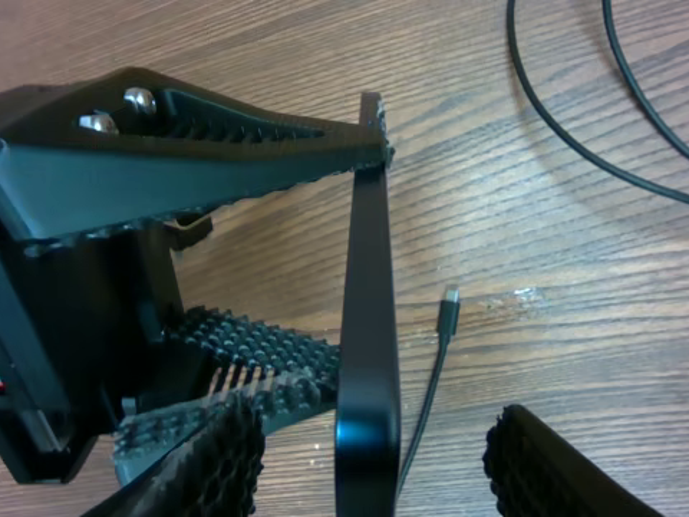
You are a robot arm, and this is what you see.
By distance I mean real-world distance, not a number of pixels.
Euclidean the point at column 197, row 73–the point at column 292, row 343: 26.9cm
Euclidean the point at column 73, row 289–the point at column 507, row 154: 24.3cm
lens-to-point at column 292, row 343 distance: 16.7cm
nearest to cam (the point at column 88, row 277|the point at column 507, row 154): The point at column 88, row 277
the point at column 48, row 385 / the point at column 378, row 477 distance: 10.0cm
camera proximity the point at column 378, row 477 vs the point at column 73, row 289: The point at column 378, row 477
